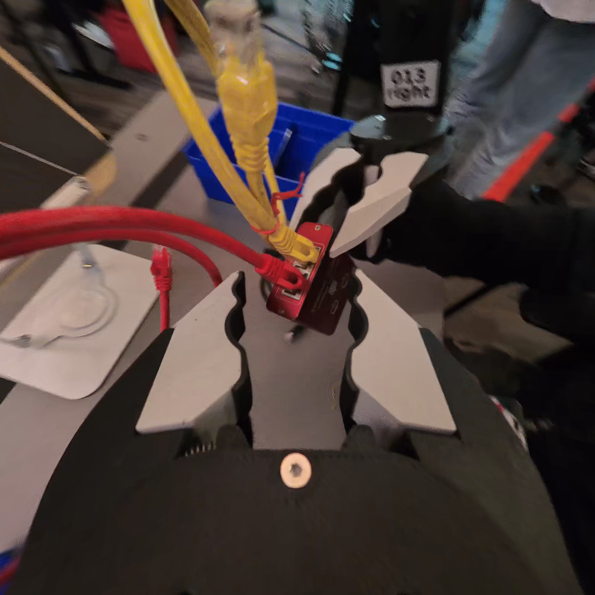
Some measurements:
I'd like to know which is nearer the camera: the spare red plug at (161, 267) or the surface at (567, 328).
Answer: spare red plug at (161, 267)
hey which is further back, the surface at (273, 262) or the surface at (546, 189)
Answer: surface at (546, 189)
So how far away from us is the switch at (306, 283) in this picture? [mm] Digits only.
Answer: 135
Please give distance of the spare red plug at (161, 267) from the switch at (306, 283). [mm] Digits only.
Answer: 92
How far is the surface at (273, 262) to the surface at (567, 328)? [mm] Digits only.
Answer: 467
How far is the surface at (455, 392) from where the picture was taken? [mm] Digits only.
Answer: 68
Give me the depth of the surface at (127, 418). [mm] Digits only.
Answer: 62
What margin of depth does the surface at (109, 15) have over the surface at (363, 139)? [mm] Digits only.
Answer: 1549
